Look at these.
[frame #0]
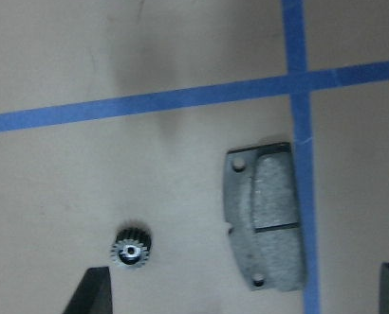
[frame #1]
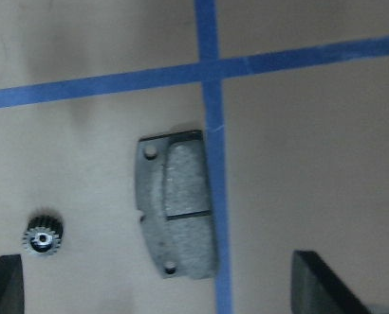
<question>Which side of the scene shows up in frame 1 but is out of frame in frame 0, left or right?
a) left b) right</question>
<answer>b</answer>
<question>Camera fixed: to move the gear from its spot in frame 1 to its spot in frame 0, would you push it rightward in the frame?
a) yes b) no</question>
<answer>a</answer>
